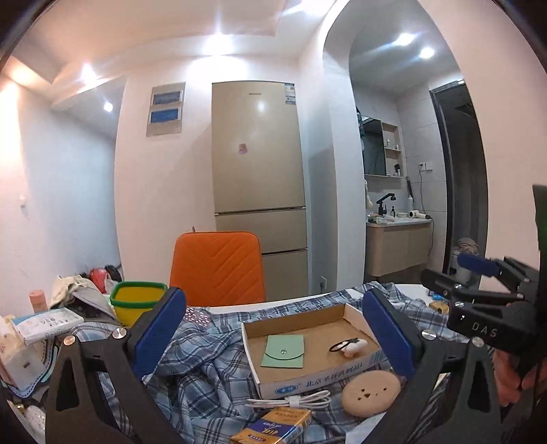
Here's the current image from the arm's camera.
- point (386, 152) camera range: 184 cm
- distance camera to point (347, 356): 30 cm
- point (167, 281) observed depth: 158 cm
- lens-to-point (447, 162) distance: 142 cm
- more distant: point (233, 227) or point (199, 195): point (199, 195)
